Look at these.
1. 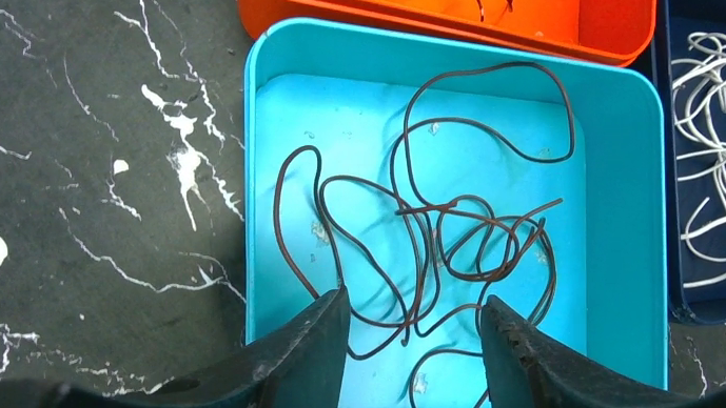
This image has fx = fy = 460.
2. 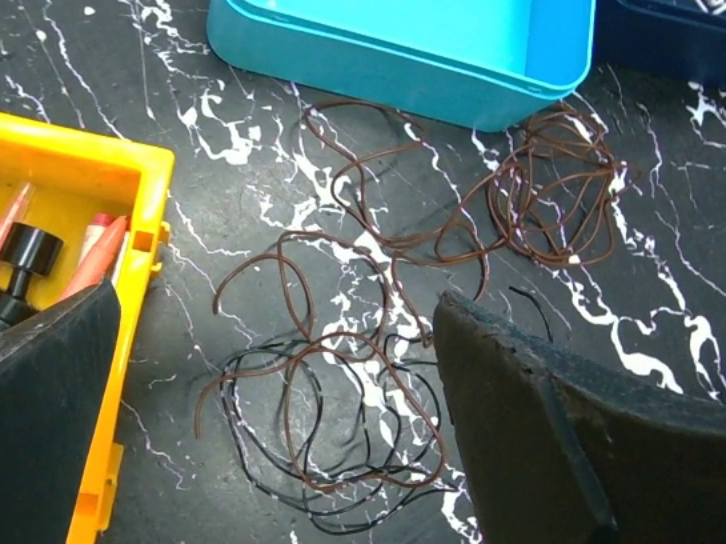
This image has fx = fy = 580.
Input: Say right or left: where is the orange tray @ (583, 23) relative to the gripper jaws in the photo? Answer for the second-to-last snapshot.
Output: right
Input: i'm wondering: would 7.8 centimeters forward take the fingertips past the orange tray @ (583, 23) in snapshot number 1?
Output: nope
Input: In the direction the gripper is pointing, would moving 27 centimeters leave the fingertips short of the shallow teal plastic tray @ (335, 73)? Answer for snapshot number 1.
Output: nope
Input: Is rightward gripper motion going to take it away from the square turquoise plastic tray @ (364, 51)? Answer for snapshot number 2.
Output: nope
